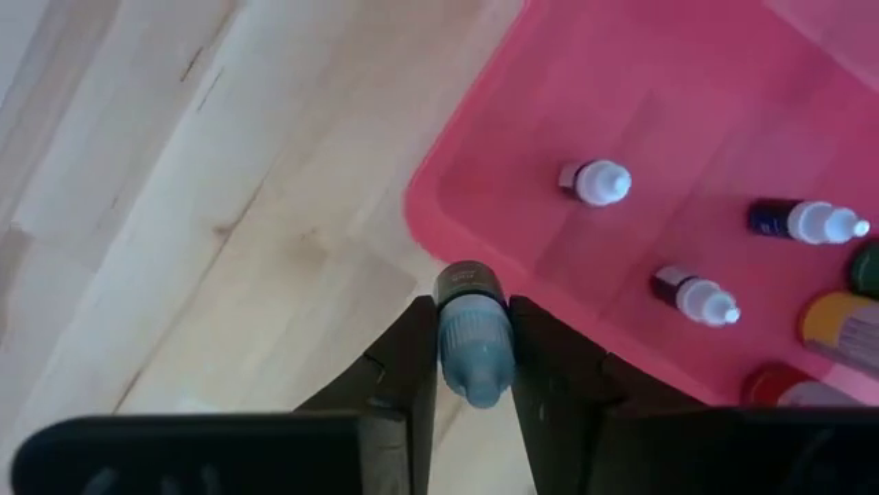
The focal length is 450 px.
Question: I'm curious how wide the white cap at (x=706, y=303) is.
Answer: 0.017 m

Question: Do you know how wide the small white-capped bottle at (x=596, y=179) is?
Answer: 0.018 m

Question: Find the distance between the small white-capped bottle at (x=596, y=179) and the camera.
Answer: 0.182 m

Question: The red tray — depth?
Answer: 0.212 m

